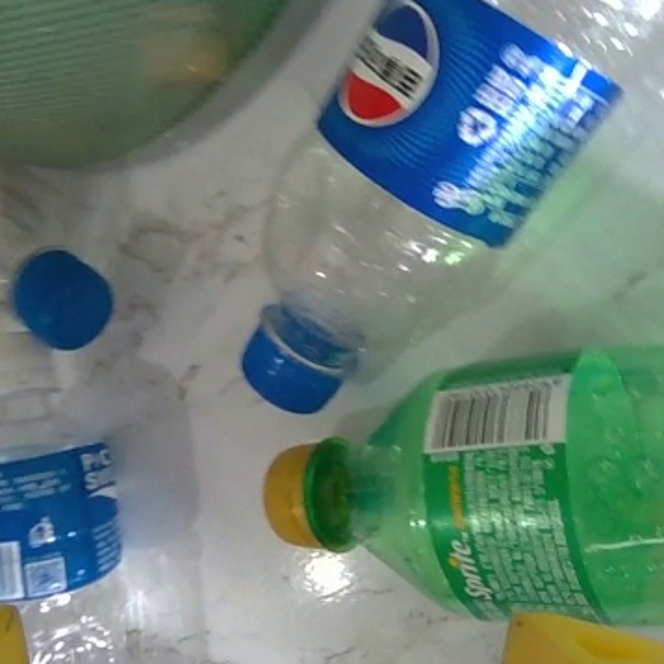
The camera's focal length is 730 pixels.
Query: Would lifting the blue-capped Pepsi bottle at 446,123 straight up in the picture leave it on the left side of the image?
Result: no
Query: Would moving the gripper right in the camera's view bring it closer to the green Sprite bottle at 633,492?
Result: yes
Query: Would shifting the green Sprite bottle at 633,492 to the right, in the camera's view, reduce its clearance from the blue-capped Pepsi bottle at 446,123?
Result: no
